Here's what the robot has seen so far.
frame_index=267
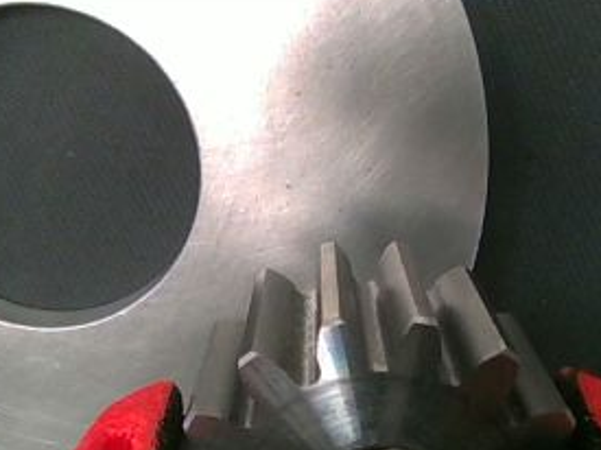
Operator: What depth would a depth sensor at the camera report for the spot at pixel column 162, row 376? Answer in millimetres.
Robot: About 134 millimetres from the camera.
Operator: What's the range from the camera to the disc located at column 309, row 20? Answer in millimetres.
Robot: 121 millimetres from the camera.
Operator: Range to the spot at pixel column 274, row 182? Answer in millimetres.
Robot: The depth is 126 millimetres.
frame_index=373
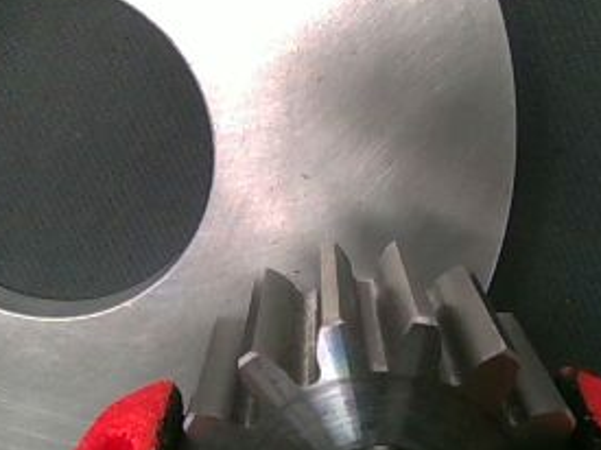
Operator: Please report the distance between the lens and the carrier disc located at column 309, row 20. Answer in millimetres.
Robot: 115 millimetres, roughly.
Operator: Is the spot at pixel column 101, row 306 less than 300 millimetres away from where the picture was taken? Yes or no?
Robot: Yes.
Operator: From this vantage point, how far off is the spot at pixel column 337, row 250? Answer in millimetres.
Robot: 103 millimetres from the camera.
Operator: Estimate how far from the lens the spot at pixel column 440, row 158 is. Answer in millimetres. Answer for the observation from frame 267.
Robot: Its depth is about 126 millimetres.
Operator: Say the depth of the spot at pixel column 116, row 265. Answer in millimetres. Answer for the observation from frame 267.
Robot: Somewhere near 136 millimetres.
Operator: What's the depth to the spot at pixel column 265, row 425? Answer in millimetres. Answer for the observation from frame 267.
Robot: 81 millimetres, roughly.
